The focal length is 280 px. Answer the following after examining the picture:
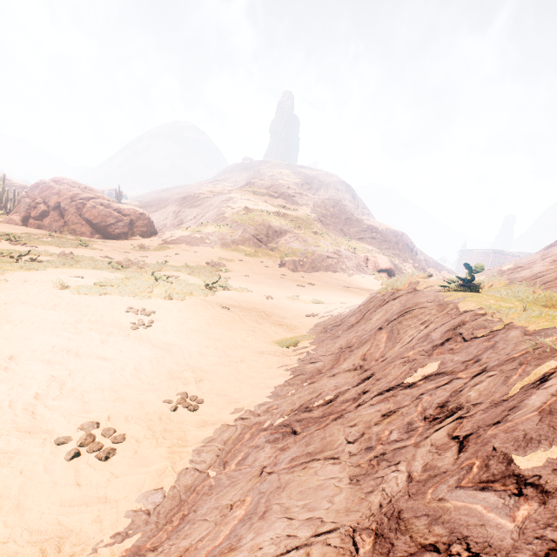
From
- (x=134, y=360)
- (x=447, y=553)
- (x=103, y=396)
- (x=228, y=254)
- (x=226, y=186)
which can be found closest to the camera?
(x=447, y=553)

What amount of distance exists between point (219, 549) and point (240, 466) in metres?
1.12

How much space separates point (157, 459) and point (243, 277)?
51.2 ft

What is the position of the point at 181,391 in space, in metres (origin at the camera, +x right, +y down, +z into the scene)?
(-1.57, 1.82, 4.49)

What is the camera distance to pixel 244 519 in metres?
1.74

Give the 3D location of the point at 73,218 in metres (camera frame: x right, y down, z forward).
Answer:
(-17.65, -5.21, 23.98)

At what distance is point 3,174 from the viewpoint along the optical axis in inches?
1457

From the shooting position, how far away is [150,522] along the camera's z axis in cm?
222

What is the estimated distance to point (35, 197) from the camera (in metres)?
24.2

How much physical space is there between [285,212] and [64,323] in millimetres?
37484

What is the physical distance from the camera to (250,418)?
359cm

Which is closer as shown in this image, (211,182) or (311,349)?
(311,349)

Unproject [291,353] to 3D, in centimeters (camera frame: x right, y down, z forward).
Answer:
(27, 160, 590)

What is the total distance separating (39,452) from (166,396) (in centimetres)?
156

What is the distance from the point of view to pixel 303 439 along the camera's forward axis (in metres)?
2.55

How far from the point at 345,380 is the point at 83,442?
10.5ft

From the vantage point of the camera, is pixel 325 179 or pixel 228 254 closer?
pixel 228 254

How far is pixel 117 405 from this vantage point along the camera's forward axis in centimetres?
401

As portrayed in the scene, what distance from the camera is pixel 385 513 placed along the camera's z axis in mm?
1303

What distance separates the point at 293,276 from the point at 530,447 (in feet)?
73.8

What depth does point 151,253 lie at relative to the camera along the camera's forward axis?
2133cm

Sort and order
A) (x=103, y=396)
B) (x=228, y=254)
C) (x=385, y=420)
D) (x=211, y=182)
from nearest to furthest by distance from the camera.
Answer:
(x=385, y=420) → (x=103, y=396) → (x=228, y=254) → (x=211, y=182)

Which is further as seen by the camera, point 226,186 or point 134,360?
point 226,186
